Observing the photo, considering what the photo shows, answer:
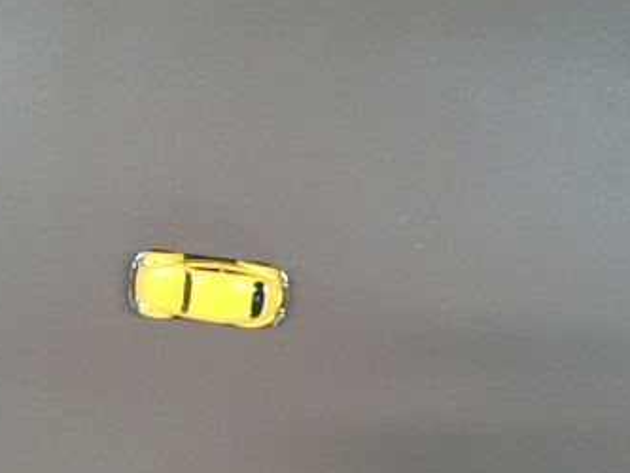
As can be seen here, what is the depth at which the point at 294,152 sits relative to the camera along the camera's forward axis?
536mm

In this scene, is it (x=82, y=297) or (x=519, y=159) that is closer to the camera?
(x=82, y=297)

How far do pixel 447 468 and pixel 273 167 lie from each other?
0.882 ft

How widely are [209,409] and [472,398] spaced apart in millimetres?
202

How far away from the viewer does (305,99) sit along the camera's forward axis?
1.751 feet

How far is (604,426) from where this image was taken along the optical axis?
58.9 centimetres

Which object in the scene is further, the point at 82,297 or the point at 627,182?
the point at 627,182

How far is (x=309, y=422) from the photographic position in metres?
0.554

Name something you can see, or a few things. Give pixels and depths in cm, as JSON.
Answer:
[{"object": "car", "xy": [207, 290], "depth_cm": 50.0}]

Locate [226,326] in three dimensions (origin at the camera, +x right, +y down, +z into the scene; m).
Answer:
(-0.067, 0.067, 0.538)

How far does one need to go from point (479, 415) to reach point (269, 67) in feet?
1.000

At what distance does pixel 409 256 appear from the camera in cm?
55.5

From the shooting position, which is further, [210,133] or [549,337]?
[549,337]

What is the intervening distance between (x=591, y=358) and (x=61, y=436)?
409mm

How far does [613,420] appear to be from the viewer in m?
0.590

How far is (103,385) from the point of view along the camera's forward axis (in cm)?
52.7

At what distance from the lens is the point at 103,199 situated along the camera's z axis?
0.516 metres

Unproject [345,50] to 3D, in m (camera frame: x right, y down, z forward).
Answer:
(0.019, -0.129, 0.535)
